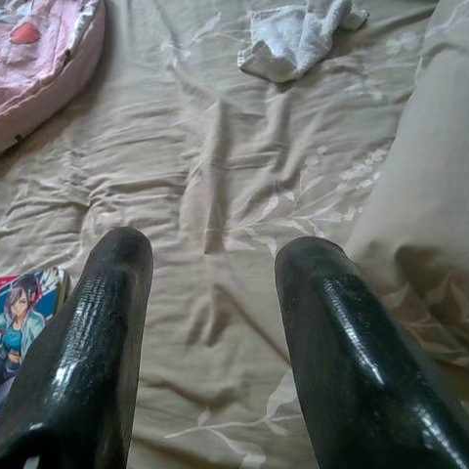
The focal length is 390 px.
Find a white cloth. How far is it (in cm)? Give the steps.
Pixel: (290, 34)
Edge pixels: (237, 54), (361, 25)
Size in pixels = √((361 - 237)² + (54 - 25)²) = 127 px
Real size ≈ 18.9 cm
Depth = focal length × real size / size in pixels = 390 × 18.9 / 127 = 58.0 cm
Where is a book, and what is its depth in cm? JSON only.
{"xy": [8, 310], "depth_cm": 50.0}
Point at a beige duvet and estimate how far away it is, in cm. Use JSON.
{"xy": [227, 163], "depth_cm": 52.9}
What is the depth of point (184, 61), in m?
0.659
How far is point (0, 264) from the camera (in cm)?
55.3
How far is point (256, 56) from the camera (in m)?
0.590
